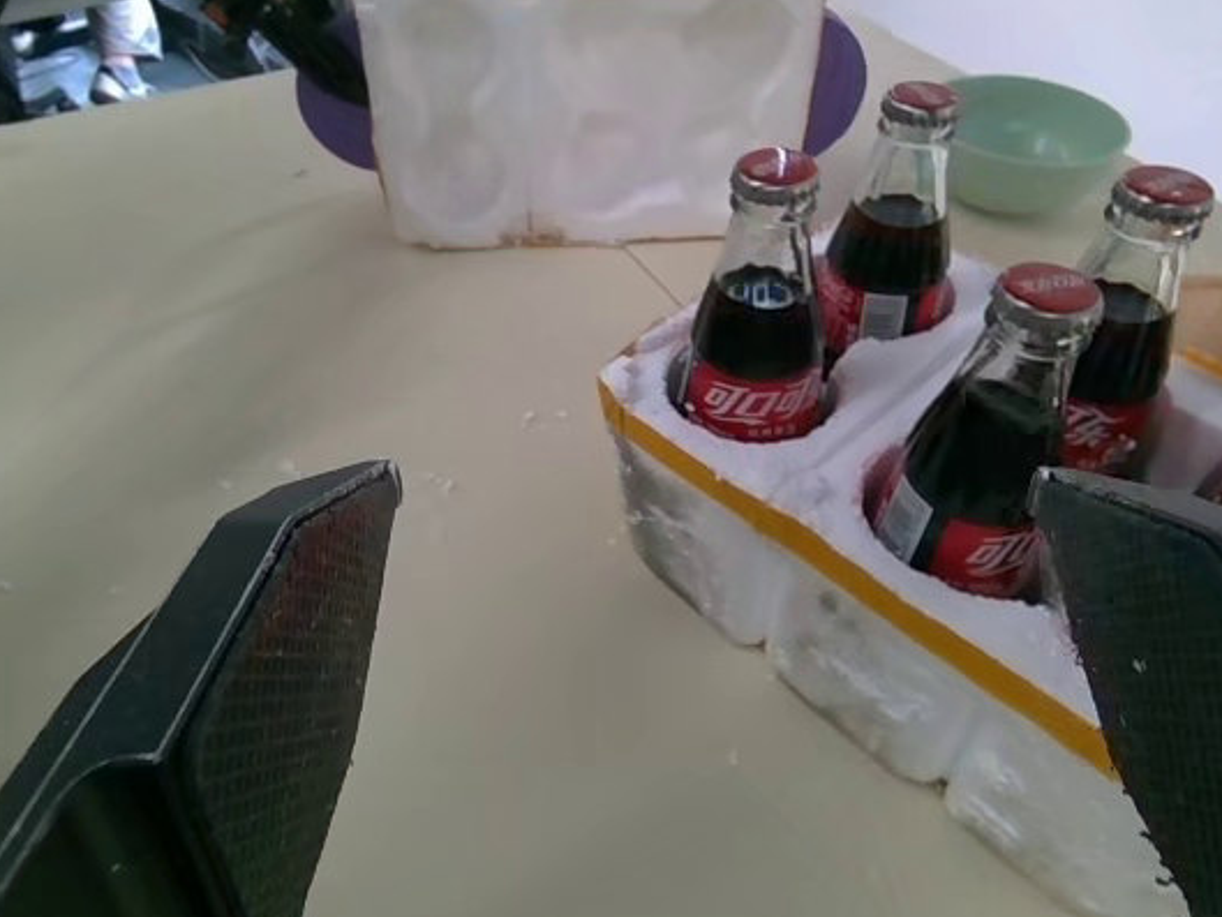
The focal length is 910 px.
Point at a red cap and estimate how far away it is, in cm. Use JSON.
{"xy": [1054, 289], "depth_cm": 24.4}
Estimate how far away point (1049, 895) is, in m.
0.299
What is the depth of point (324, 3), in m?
0.481
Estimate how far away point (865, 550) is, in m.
0.281
